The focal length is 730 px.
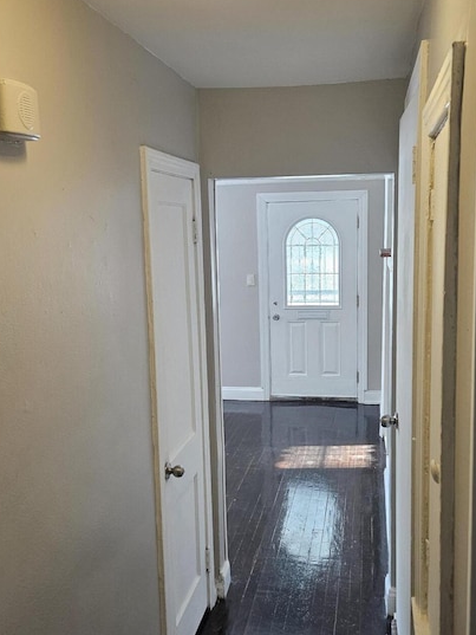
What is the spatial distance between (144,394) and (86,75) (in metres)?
1.03

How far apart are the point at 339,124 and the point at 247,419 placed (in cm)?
381

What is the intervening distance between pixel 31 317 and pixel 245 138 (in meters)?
1.81

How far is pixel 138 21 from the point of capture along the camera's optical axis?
2.22 m

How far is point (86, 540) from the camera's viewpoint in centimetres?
195

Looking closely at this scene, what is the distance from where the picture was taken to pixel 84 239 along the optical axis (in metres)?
2.00

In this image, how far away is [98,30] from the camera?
2.12m

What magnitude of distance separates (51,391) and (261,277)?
17.6ft

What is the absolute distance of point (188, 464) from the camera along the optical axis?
9.88ft

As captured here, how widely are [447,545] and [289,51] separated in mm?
1891

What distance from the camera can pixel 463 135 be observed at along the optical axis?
1.16m

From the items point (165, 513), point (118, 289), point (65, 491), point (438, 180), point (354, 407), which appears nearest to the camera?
point (438, 180)

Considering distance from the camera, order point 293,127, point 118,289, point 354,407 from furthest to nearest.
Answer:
point 354,407 → point 293,127 → point 118,289

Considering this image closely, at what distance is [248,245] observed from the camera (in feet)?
23.1

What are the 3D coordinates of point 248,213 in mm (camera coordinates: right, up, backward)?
(102, 991, -6975)

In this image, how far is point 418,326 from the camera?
2.08 m

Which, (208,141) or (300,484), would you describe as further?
(300,484)

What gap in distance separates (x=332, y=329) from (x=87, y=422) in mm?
5198

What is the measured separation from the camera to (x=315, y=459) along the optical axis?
534 cm

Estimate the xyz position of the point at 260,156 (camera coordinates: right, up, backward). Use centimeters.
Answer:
(10, 71, -323)

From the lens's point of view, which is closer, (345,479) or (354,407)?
(345,479)

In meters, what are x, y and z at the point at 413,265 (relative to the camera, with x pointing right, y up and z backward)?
(0.53, 0.16, -2.21)

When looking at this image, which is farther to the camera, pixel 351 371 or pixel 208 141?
pixel 351 371
